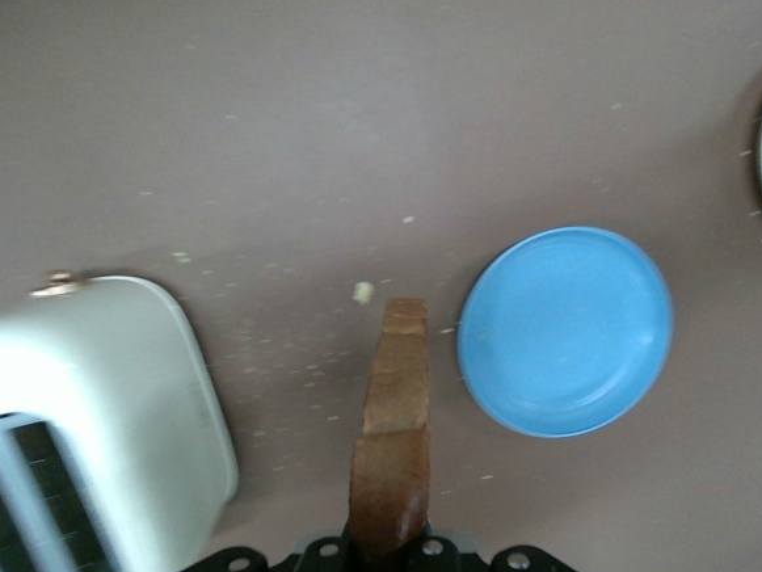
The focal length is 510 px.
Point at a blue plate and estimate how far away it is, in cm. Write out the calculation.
Pixel: (564, 333)
Edge pixels: (459, 331), (670, 331)
Size in pixels = 670 - 459 = 211 px
Physical size ~ 20.0 cm
Depth = focal length * physical size / size in pixels = 510 * 20.0 / 211 = 48.3 cm
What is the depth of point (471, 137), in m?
0.43
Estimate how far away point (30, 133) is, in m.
0.39
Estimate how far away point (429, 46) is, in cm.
41.1
